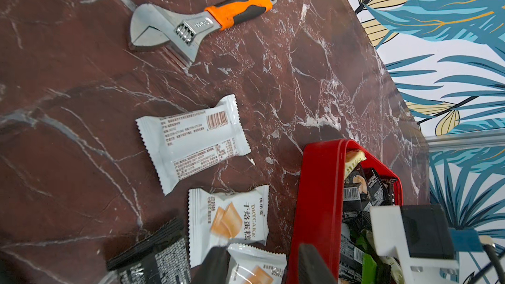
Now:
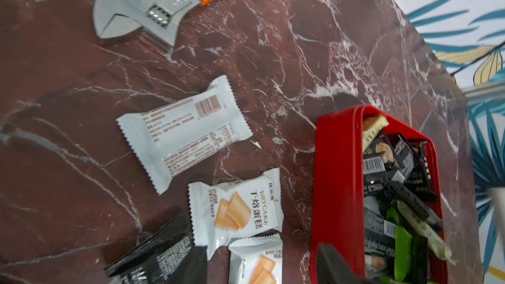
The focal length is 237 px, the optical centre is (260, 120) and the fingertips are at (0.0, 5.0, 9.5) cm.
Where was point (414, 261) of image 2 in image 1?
out of view
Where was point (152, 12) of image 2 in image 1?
[180, 29]
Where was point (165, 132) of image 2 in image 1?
[178, 138]
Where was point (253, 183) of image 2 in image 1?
[246, 196]
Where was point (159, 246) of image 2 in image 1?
[158, 245]
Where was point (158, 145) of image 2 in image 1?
[170, 149]
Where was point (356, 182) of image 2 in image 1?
[336, 207]
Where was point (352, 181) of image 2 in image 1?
[332, 206]
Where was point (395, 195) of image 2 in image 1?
[365, 224]
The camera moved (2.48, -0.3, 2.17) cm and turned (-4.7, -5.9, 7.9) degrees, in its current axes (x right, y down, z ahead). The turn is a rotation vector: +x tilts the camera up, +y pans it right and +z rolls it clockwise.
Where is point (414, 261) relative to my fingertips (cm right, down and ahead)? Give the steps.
Same point in image 1: out of view, so can't triangulate
Depth ≈ 26.6 cm
Right of the camera ≈ 17.3 cm
Down from the camera ≈ 14.8 cm
From the fingertips = (right, down, depth) - fingertips = (17.3, 14.8, 26.6) - (0.0, 5.0, 9.5) = (17.3, 9.8, 17.1) cm
Between the fingers? no
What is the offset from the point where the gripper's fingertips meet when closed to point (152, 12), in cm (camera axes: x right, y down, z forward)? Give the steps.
Same point in image 1: (180, 29)
Lens distortion: small
Without the rotation = (180, 29) rotated by (4.7, 5.9, -7.9) degrees = (191, 20)
Shift in x = 191 - 152 = 39 px
Pixels from centre = 191 - 260 = -69 px
Depth = (focal length × move right - pixels from centre × move ahead) / shift = (237 × 2.48 - (-69) × 2.17) / 39 = (587.76 - (-149.73)) / 39 = 737.49 / 39 = 18.9 cm
Right of the camera ≈ -8.6 cm
Down from the camera ≈ -8.1 cm
From the fingertips = (right, down, depth) - fingertips = (-8.6, -8.1, 18.9) - (0.0, 5.0, 9.5) = (-8.6, -13.1, 9.4) cm
Between the fingers? no
